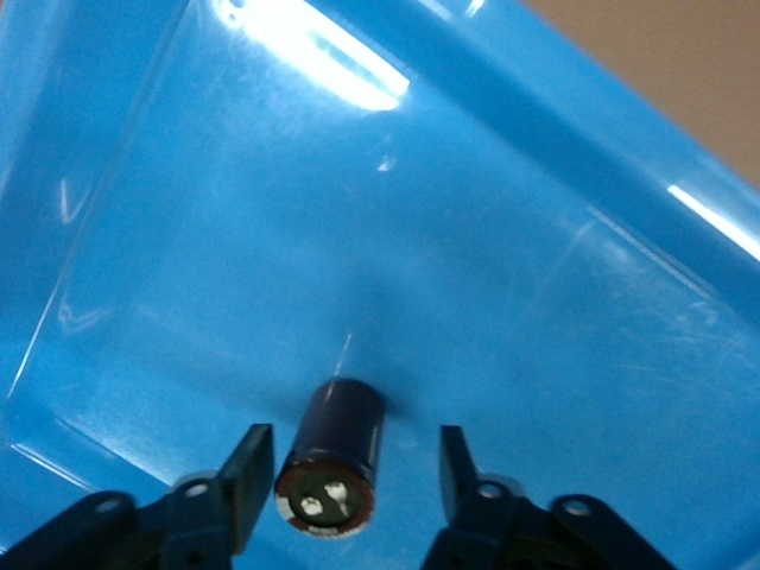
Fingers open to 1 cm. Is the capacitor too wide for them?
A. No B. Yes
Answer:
B
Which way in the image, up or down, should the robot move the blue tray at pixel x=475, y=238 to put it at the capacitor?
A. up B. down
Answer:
B
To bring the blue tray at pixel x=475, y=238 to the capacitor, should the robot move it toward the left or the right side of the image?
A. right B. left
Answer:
B
